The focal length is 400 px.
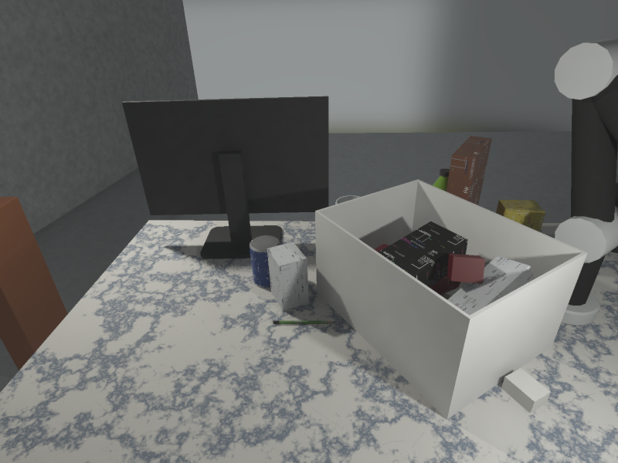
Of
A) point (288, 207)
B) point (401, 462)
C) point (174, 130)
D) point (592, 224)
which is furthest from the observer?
point (288, 207)

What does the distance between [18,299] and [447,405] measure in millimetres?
1833

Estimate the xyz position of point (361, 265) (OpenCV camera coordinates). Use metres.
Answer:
(0.100, 0.063, 0.753)

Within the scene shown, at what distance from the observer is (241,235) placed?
1124 millimetres

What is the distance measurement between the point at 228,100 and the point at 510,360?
0.816 meters

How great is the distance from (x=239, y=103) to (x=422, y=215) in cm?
52.6

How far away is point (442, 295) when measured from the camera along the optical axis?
90.2 centimetres

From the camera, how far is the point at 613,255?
106.5 cm

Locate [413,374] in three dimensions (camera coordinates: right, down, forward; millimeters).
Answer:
(185, 254, 710)

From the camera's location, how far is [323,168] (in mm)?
1051

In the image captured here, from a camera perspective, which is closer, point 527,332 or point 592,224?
point 527,332

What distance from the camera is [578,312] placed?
827mm

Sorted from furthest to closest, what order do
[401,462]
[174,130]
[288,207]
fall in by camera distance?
[288,207] > [174,130] > [401,462]

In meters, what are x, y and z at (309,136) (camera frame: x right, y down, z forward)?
(0.001, -0.238, 1.009)

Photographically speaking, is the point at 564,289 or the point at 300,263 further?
the point at 300,263

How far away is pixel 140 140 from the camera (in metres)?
1.016

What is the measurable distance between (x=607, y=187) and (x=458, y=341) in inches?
17.10

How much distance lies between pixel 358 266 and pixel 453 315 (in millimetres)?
225

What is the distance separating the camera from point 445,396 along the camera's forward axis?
0.650 meters

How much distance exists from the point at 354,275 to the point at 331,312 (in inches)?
6.01

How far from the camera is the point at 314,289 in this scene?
971 millimetres

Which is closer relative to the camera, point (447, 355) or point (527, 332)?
point (447, 355)

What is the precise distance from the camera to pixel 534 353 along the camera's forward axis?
2.491 feet
